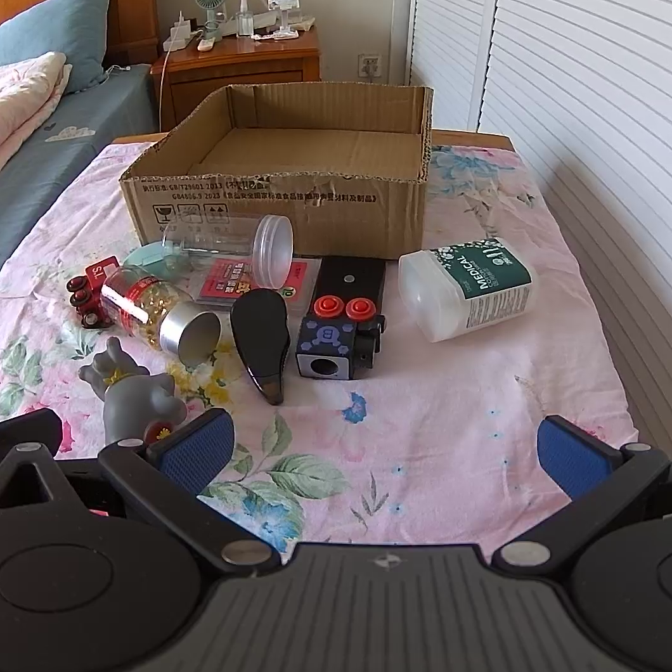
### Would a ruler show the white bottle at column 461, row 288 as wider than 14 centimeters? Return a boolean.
False

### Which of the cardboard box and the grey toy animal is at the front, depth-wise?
The grey toy animal

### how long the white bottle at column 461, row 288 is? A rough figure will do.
9 centimeters

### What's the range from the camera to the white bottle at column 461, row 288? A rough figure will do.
31 centimeters

